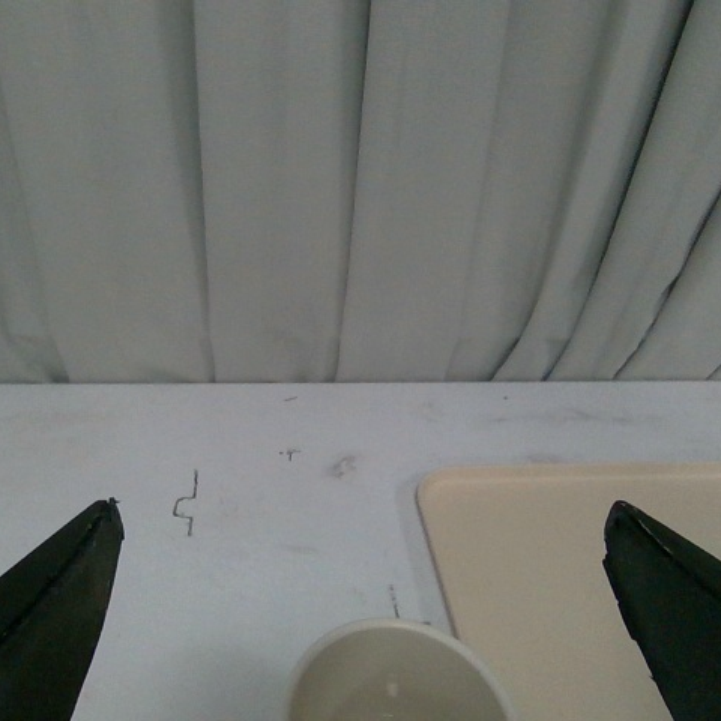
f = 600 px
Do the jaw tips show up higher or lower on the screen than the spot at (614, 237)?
Lower
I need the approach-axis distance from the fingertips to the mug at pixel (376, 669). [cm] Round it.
10 cm
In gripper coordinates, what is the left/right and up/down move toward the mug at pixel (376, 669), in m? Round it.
Right 0.03 m, down 0.19 m
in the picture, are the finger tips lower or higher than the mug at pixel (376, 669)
Higher
